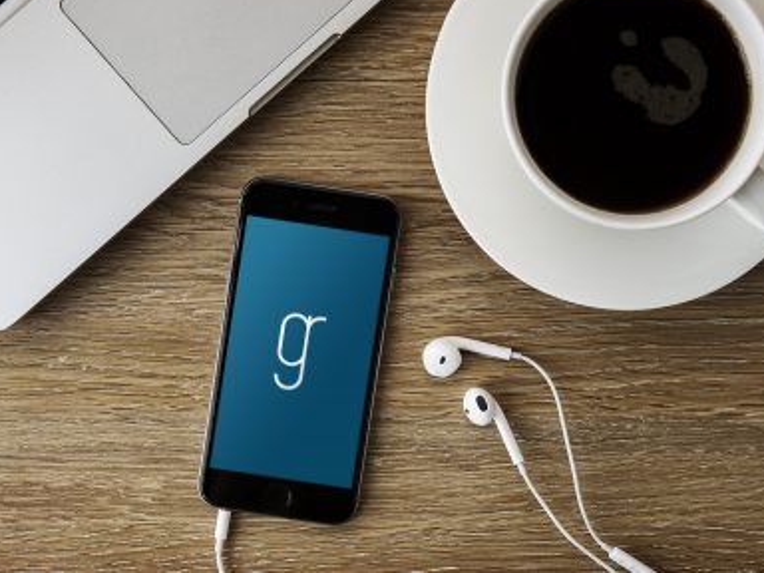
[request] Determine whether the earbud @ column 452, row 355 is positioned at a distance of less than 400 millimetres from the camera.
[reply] No
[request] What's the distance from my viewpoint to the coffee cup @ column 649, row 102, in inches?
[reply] About 27.0 inches
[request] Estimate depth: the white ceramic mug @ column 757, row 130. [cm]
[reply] About 66.5 centimetres
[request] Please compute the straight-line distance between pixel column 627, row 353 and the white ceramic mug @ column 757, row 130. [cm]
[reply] About 12.0 centimetres
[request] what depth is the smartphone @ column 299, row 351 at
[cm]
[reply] About 75.0 centimetres
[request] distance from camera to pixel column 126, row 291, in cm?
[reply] About 75.0 centimetres
